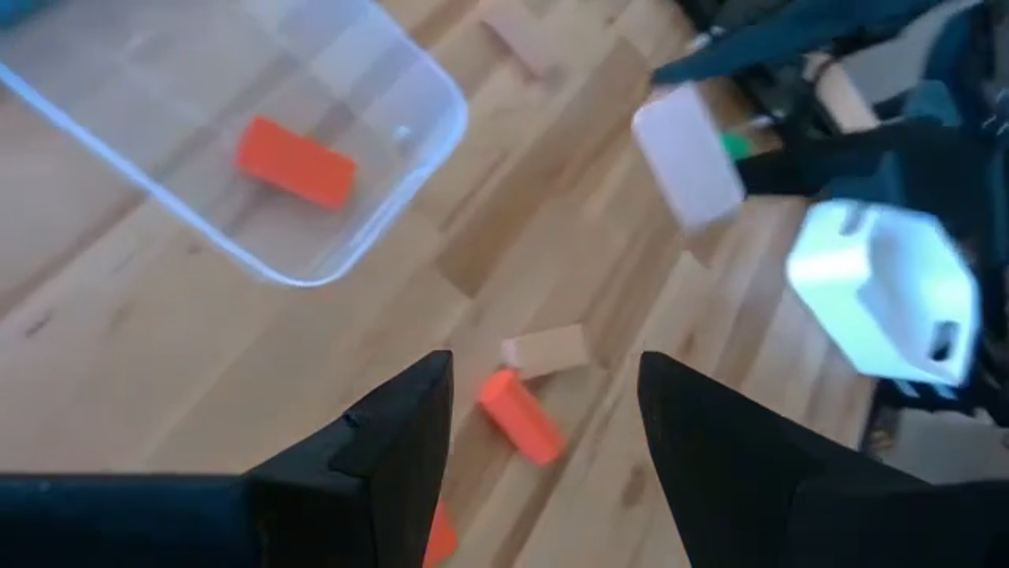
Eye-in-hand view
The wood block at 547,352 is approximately 1.2 inches in width.
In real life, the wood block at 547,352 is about 2.5 inches long.
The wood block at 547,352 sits 14.1 inches from the camera.
